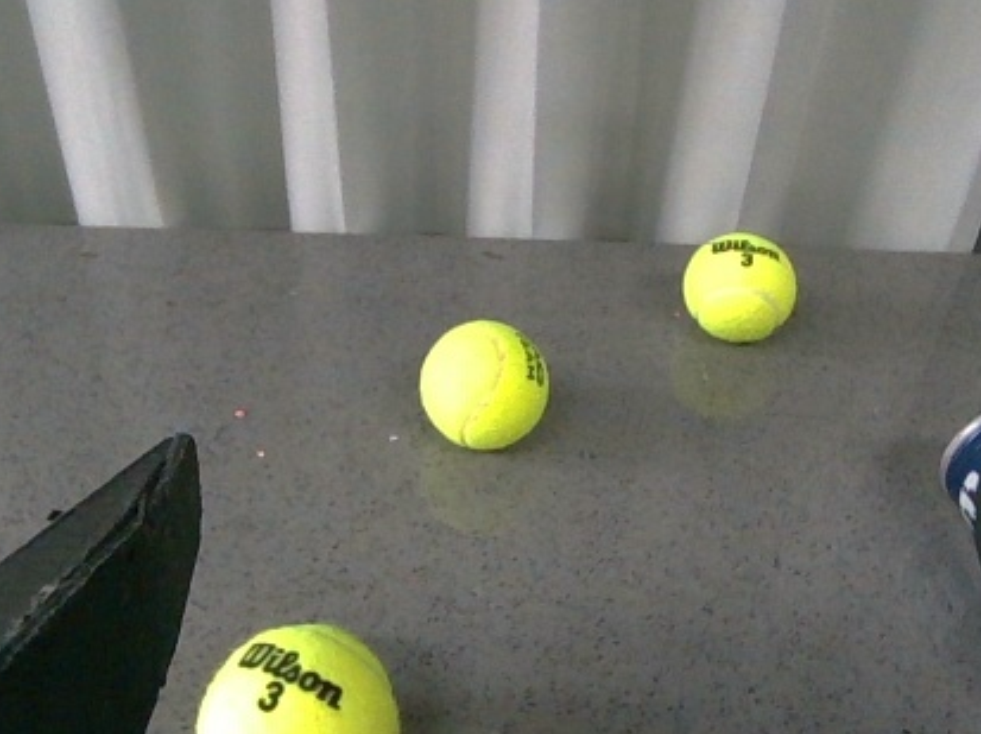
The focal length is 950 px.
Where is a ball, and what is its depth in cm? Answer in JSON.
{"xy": [295, 713], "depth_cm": 30.8}
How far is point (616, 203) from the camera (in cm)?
72.0
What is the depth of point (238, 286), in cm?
63.5
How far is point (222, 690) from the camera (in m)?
0.318
